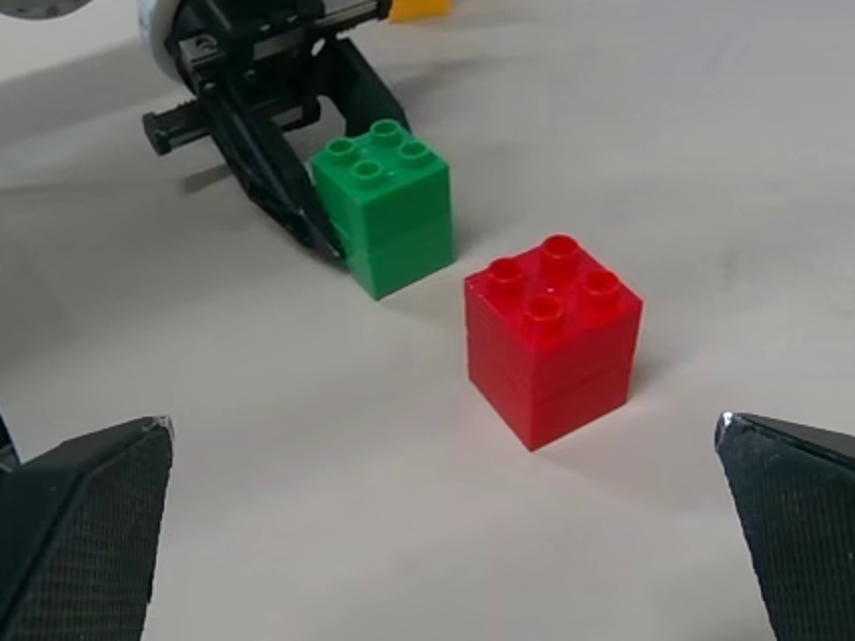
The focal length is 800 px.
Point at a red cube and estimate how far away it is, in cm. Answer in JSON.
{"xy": [551, 337], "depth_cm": 17.9}
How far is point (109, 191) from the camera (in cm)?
30.6
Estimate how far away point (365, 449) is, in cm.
20.6
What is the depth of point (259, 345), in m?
0.238
